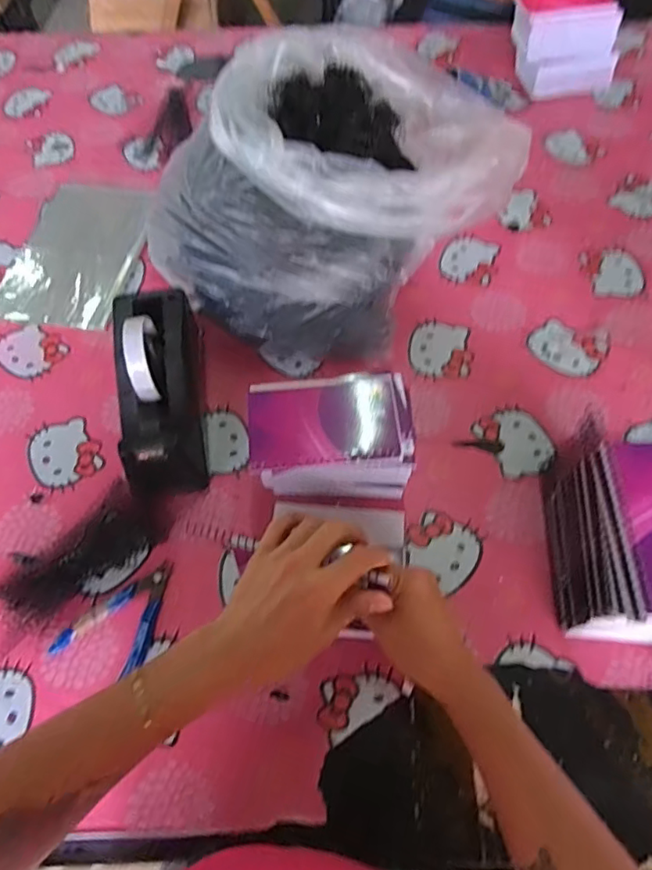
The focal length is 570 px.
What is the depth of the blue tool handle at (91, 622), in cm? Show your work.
Endpoints: (47, 652), (137, 586)
Actual span: about 10.2 cm
Span in pixels = sqrt((137 - 47)^2 + (652 - 586)^2) = 112 px
Depth = focal length * actual span / span in pixels = 570 * 10.2 / 112 = 51.9 cm
